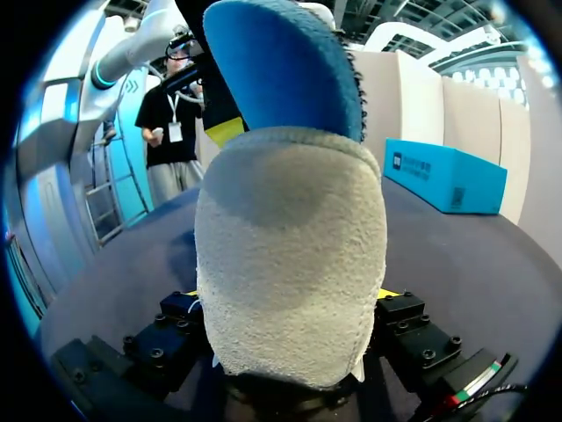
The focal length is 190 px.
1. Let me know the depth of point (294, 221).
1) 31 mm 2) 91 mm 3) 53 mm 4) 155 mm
3
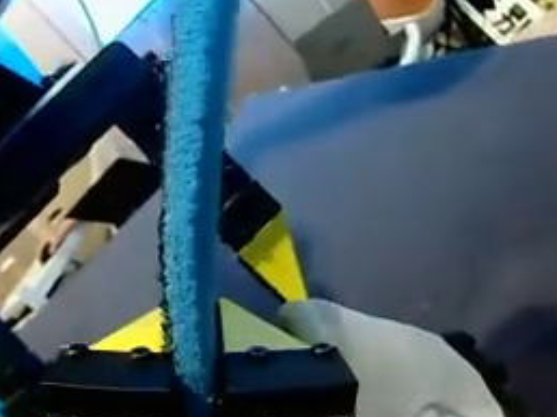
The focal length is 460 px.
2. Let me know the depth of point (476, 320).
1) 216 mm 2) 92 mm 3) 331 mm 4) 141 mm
1
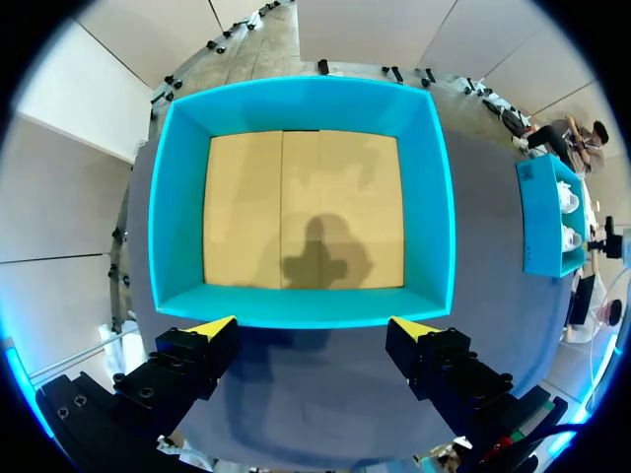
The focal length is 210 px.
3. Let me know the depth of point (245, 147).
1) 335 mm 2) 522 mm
1
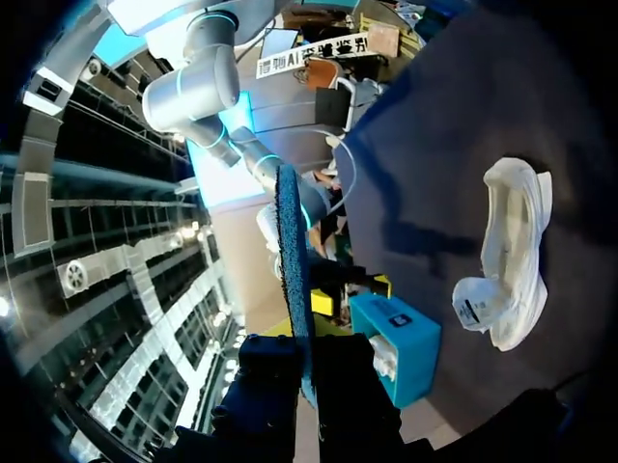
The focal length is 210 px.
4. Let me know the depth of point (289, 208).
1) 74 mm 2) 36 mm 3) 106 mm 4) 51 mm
1
